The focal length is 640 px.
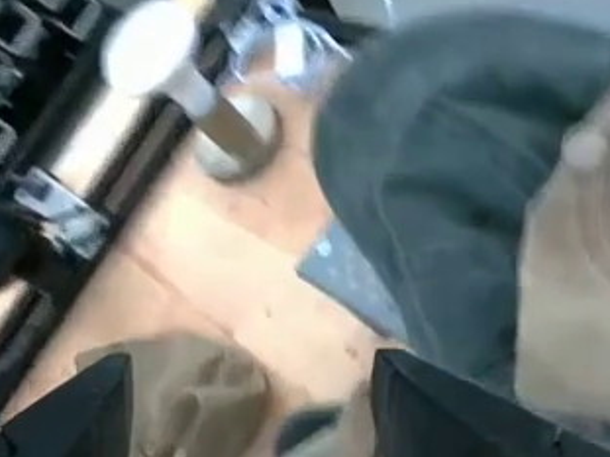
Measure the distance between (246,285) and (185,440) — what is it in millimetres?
163

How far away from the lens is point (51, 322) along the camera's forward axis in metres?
0.69

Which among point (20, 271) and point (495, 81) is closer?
point (495, 81)

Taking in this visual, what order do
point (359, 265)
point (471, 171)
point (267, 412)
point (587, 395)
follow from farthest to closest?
point (267, 412) → point (359, 265) → point (471, 171) → point (587, 395)

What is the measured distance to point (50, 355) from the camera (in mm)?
683

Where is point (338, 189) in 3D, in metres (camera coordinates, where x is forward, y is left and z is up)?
(0.397, -0.018, 0.023)

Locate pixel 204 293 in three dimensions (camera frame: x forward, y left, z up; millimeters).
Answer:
(620, 100, -64)

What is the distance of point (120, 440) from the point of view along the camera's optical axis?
0.09m

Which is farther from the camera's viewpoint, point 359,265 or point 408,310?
point 359,265

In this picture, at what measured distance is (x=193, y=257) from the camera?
64.5 cm

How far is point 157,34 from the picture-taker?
54.2cm

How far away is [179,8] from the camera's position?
54.5 cm

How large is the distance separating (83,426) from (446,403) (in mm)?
46

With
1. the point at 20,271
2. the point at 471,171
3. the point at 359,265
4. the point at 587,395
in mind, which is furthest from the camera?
the point at 20,271

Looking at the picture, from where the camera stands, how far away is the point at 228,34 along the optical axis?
28.77 inches

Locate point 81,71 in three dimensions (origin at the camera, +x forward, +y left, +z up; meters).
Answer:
(2.354, 0.857, 0.606)

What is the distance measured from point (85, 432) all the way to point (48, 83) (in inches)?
99.13

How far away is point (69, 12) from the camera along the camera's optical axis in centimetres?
232.1

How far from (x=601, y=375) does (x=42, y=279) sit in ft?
1.90

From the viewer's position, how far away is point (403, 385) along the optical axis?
0.10 m

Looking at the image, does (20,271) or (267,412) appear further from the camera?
(20,271)

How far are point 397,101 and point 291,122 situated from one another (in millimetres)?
310

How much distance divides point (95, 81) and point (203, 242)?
6.508 feet
